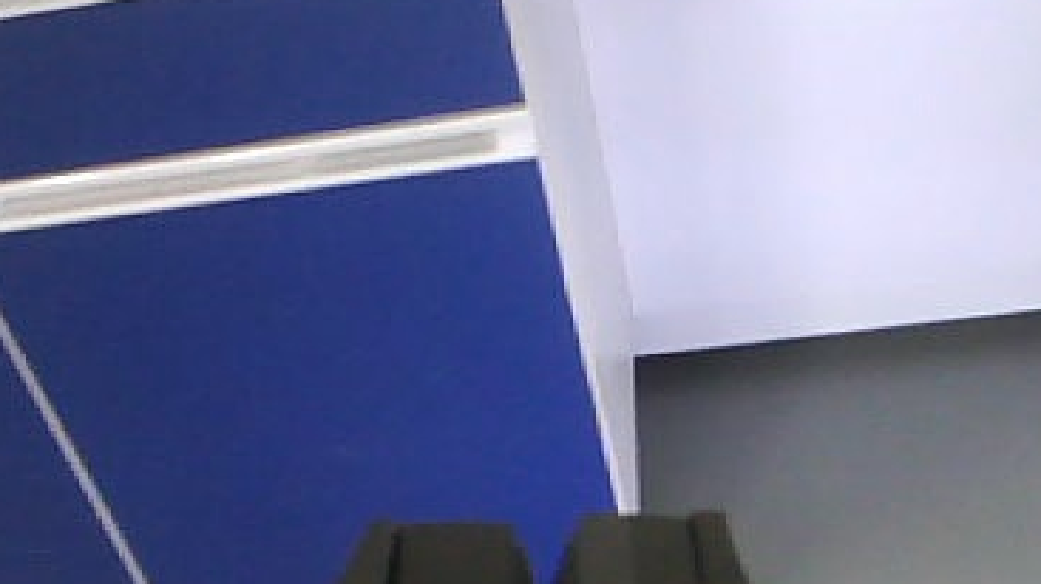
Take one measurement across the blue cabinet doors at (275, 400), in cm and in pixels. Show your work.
Real size ≈ 38.4 cm
Opposite edges: (76, 447), (571, 331)
Size in pixels = √((571 − 76)² + (447 − 331)²) = 508 px
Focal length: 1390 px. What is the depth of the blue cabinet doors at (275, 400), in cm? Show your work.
Distance from the camera = focal length × real size ÷ size in pixels = 1390 × 38.4 ÷ 508 = 105.1 cm
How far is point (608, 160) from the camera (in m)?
1.269
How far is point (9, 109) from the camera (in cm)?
85.5
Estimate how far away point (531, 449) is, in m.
1.023
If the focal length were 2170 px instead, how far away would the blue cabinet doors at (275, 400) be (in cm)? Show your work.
Distance from the camera = focal length × real size ÷ size in pixels = 2170 × 38.4 ÷ 508 = 164.0 cm
